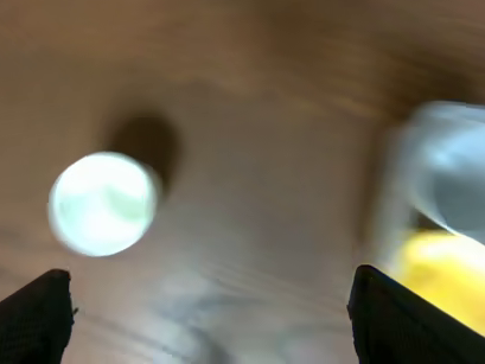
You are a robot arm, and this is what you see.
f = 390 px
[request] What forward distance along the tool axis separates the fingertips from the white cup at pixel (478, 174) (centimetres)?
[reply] 18.4 cm
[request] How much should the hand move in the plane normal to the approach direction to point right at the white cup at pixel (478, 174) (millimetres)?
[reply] 210 mm right; 73 mm down
